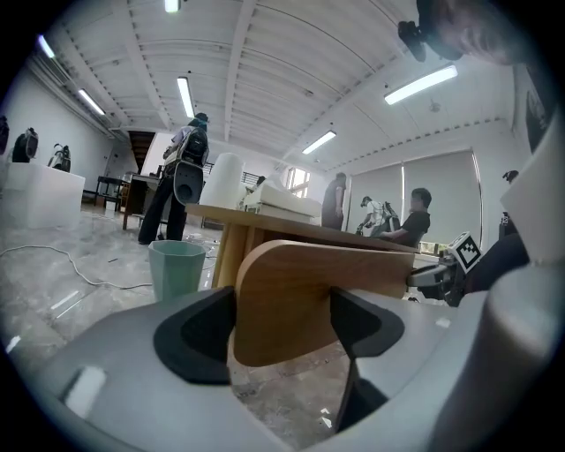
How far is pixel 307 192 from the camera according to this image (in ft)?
19.578

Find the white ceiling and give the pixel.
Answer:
(266, 52)

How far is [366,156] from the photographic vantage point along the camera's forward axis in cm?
340.9

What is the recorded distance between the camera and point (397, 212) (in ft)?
8.850

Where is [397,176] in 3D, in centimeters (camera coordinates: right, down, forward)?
(303.7, -126.6, 272.5)

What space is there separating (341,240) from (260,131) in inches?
162.21

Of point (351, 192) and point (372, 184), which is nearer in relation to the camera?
point (372, 184)

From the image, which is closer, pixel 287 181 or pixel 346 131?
pixel 346 131

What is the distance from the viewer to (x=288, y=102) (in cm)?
216.7

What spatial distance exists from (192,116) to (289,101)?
87.42 inches

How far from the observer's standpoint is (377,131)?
7.607 ft

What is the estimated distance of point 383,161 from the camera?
2965 mm

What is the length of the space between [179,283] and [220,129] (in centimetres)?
441.2

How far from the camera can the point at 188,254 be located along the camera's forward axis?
53.8 cm

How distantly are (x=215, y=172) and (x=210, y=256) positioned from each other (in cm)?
132.9

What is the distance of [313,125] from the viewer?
104.51 inches

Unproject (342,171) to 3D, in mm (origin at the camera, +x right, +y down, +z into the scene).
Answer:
(2159, -1889, 4348)

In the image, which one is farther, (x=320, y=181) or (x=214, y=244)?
(x=320, y=181)
